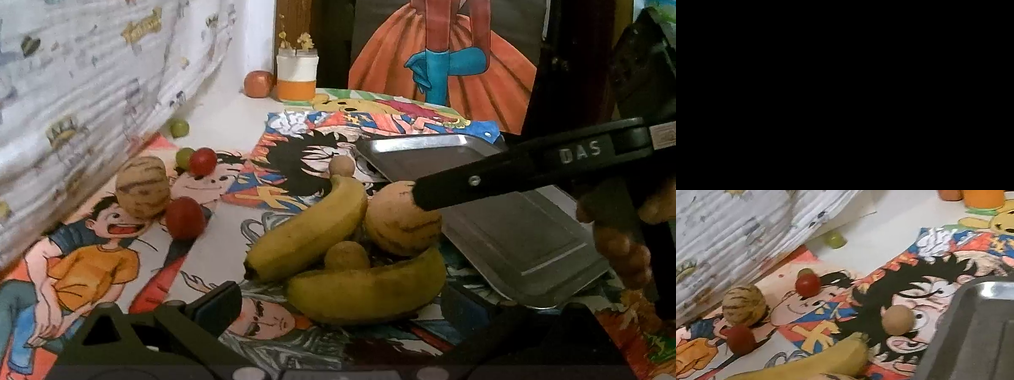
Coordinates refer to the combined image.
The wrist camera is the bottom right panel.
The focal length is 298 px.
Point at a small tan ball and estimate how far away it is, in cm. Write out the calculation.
Location: (897, 319)
Edges: (881, 320), (915, 320)
Size in the image = 915 - 881 = 34 px
Actual size ≈ 2.9 cm
Depth = focal length × actual size / size in the image = 298 × 2.9 / 34 = 25.4 cm
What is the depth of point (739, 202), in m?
0.339
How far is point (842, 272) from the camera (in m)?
0.390
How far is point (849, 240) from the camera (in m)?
0.475
